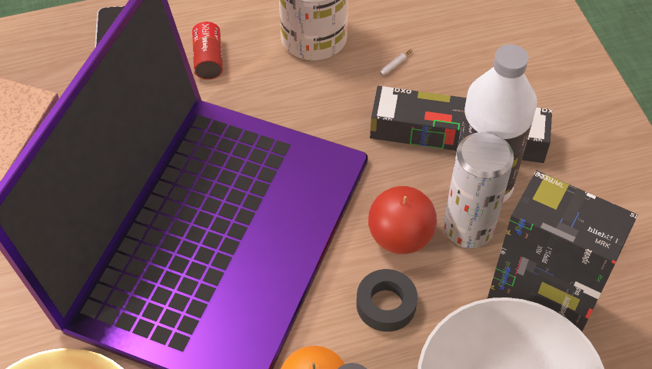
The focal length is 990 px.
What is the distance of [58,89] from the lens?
44.52 inches

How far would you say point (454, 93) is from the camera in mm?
1128

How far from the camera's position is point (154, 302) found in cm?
96.3

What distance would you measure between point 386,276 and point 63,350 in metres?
0.317

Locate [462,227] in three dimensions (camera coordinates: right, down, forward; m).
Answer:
(0.136, 0.042, 0.979)

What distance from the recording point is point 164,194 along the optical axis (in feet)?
3.391

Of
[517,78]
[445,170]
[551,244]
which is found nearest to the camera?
[551,244]

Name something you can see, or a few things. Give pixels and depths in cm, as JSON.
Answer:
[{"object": "laptop", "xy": [169, 210], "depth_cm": 102.2}]

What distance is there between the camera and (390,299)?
978 millimetres

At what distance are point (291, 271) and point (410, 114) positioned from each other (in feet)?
0.724

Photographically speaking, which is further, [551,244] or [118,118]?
[118,118]

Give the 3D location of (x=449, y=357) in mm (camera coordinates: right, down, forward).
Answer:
(115, 161, 917)

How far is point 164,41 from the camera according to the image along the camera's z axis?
1.003 meters

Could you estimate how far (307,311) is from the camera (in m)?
0.970

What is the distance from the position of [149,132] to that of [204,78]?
145 mm

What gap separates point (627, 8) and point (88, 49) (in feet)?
4.383

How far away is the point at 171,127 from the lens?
1058mm

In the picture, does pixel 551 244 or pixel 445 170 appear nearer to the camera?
pixel 551 244
